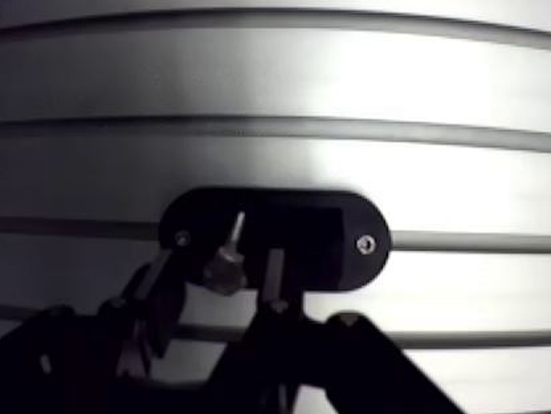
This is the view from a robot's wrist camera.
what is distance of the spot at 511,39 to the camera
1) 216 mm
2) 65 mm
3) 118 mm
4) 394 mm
1
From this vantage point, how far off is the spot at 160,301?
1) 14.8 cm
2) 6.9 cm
1
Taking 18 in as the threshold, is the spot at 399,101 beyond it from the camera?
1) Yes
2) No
2
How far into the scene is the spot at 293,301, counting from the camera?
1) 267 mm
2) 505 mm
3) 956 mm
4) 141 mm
4
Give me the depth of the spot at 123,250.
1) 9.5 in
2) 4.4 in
1
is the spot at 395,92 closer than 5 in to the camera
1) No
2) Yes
1
